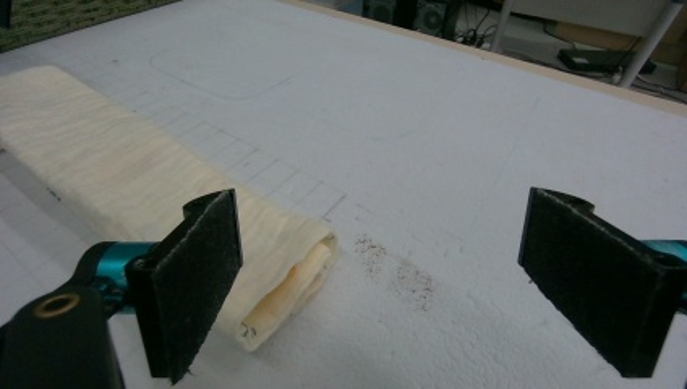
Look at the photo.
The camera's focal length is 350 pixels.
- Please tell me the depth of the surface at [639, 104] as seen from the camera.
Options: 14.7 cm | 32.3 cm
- 32.3 cm
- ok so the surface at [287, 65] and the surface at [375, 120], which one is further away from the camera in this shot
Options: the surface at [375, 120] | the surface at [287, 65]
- the surface at [287, 65]
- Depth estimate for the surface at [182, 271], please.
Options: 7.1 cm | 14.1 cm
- 7.1 cm
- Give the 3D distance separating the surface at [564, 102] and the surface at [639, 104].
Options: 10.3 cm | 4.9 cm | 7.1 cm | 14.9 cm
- 7.1 cm
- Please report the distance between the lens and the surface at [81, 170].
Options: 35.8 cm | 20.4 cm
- 20.4 cm
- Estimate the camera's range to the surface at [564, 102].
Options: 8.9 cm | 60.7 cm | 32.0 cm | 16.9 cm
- 32.0 cm
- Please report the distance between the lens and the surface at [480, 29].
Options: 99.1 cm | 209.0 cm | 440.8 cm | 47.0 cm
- 209.0 cm
